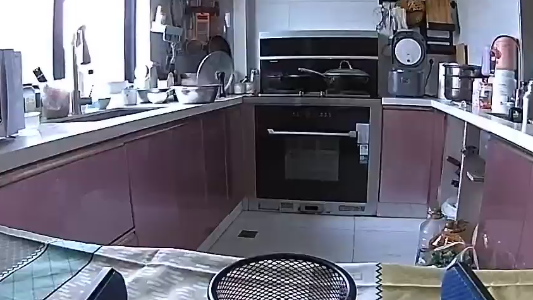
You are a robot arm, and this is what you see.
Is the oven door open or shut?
The oven door is shut.
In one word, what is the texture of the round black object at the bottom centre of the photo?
Mesh
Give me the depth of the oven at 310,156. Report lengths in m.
approximately 2.54 m
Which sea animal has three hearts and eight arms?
An octopus has three hearts and eight arms.
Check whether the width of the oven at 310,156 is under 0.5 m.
no
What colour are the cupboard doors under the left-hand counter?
They are a dusky pinkish-purple.
